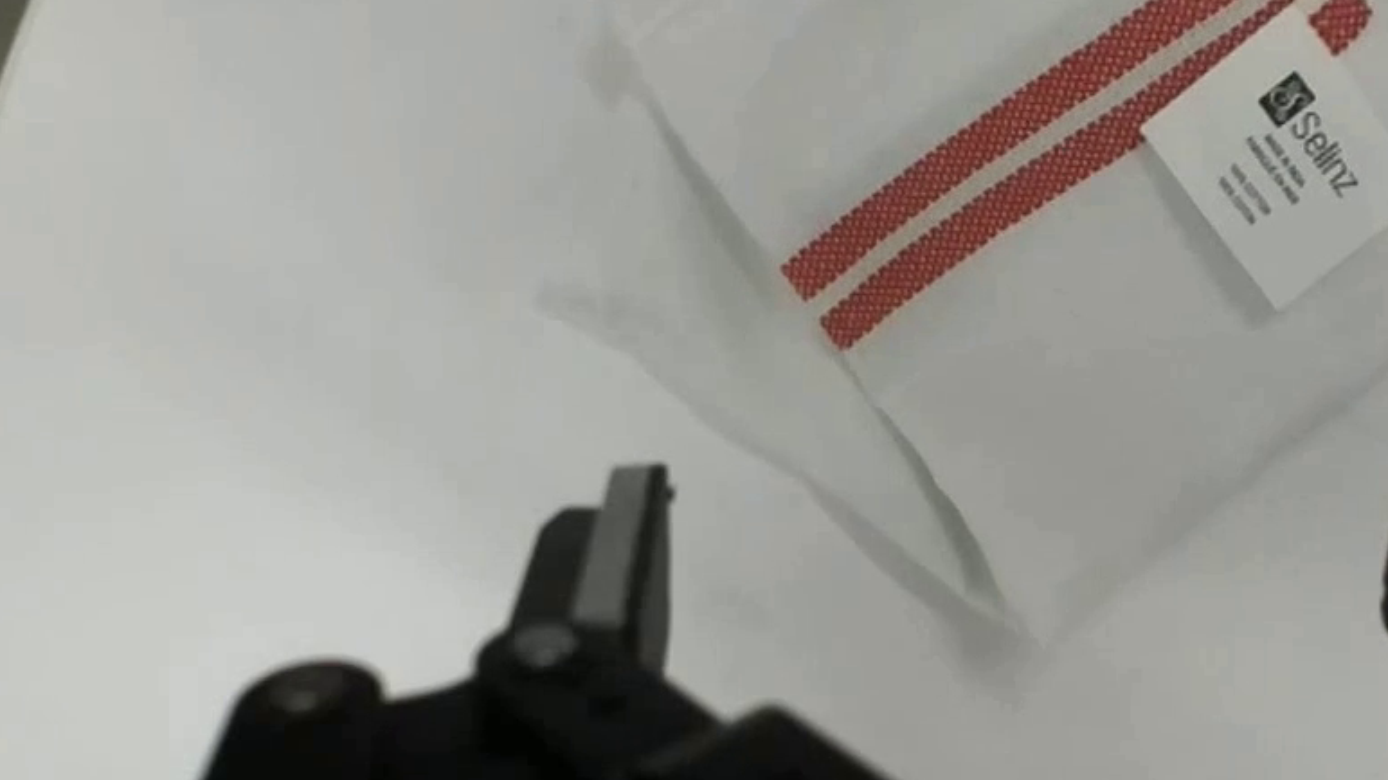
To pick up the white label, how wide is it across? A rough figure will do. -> 43mm
